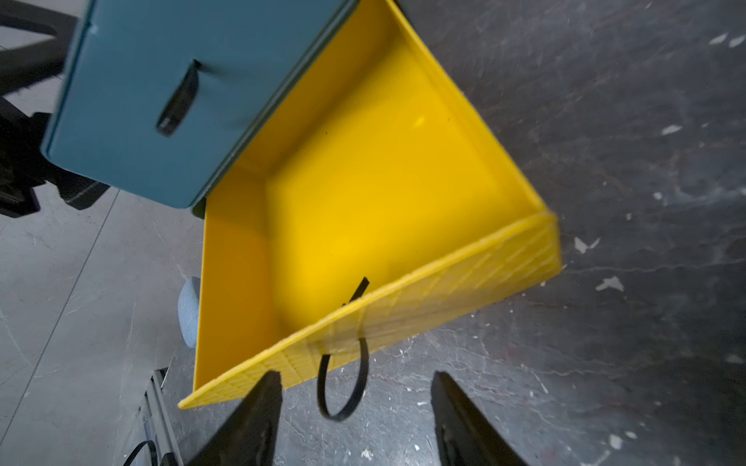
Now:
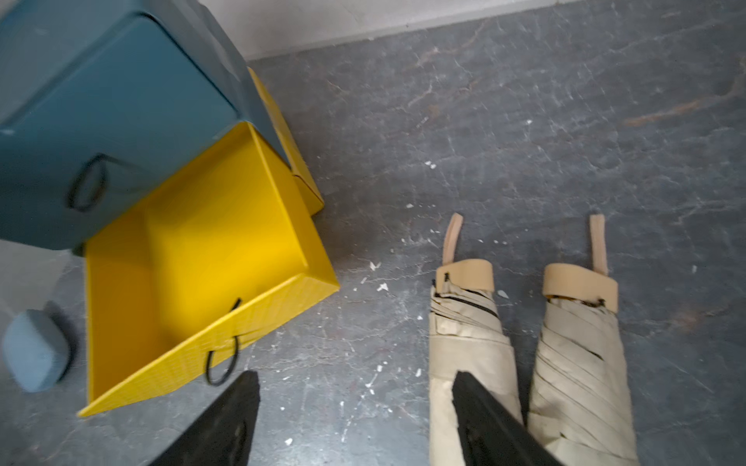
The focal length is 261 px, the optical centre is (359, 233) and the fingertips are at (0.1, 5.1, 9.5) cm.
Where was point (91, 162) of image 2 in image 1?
[186, 76]
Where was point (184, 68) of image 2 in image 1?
out of view
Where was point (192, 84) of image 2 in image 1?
out of view
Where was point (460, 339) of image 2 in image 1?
out of view
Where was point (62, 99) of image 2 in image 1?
out of view
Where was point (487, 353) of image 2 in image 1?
out of view
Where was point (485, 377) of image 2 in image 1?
out of view
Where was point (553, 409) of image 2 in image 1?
out of view
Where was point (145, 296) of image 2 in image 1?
[259, 268]
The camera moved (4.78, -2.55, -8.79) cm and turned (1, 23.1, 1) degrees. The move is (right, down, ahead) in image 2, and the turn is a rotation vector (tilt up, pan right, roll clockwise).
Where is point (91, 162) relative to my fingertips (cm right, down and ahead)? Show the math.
Match in image 1: (186, 76)
Lens distortion: small
Without the rotation = (186, 76) rotated by (-1, -23.1, -1) degrees = (-37, 9)
Shift in y = 9 − 162 = -153 px
Pixels from centre = 9 − 233 = -224 px
Depth = (focal length × move down − pixels from centre × move ahead) ÷ shift = (261 × (-2.55) − (-224) × (-8.79)) ÷ (-153) = (-665.55 − 1968.96) ÷ (-153) = -2634.51 ÷ (-153) = 17.2 cm
Right of the camera ≈ -17.7 cm
Down from the camera ≈ -4.4 cm
From the fingertips = (right, down, depth) − fingertips = (-17.7, -4.4, 17.2) − (0.1, 5.1, 9.5) = (-17.8, -9.5, 7.7) cm
If I closed now, would that point be between the fingertips? no
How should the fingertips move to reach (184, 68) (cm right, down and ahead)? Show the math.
Match in image 1: out of view, so can't triangulate
Depth by eye ≈ 15.9 cm
Right of the camera ≈ -10.6 cm
Down from the camera ≈ -9.4 cm
From the fingertips = (right, down, depth) − fingertips = (-10.6, -9.4, 15.9) − (0.1, 5.1, 9.5) = (-10.7, -14.5, 6.4) cm
If I closed now, would that point be between the fingertips? no
